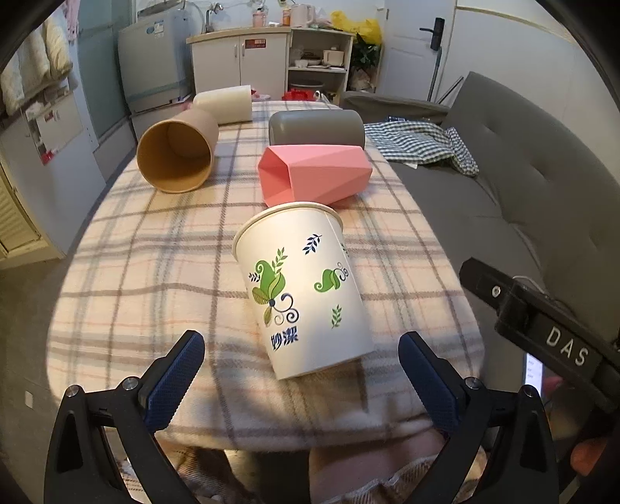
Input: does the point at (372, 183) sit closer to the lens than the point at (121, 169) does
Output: yes
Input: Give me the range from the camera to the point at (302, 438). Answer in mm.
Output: 111 mm
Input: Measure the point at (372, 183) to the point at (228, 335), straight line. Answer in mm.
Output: 225 mm
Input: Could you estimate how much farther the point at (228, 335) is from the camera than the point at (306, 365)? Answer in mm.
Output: 50 mm
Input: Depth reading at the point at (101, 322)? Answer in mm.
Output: 140 mm
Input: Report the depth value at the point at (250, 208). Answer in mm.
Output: 223 mm
